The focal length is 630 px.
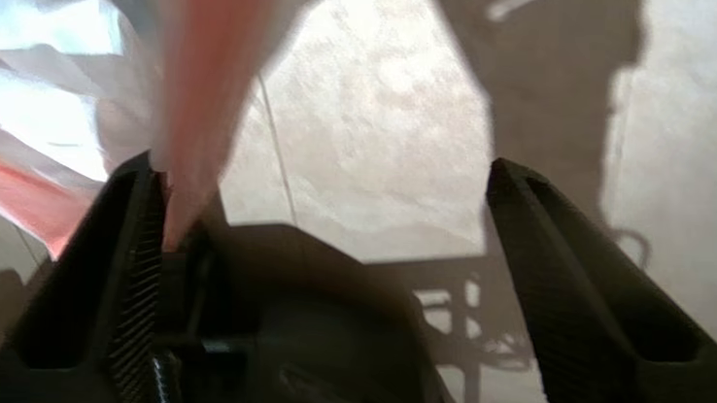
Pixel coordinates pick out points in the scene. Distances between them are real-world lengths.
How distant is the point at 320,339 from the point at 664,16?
0.386 metres

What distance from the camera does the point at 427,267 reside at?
687 mm

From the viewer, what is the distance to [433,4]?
0.502m

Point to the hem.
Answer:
[200, 43]

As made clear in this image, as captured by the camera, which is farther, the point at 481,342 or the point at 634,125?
the point at 481,342

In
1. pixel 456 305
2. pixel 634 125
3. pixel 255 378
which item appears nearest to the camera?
pixel 255 378

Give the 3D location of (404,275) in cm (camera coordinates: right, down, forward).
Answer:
(4.7, 8.0, 69.3)

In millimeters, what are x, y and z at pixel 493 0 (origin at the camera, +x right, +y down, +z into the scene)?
(102, -156, 501)

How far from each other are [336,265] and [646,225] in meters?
0.309

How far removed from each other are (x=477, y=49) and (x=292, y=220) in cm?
24.8

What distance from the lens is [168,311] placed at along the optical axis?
539mm

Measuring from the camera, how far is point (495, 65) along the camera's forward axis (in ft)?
1.760

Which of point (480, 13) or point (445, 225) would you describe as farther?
point (445, 225)

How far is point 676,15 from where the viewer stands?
514mm

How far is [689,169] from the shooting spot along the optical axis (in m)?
0.608

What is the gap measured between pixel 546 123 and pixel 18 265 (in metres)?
0.583

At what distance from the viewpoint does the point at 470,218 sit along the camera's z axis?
0.644 m

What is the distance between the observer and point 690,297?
712mm
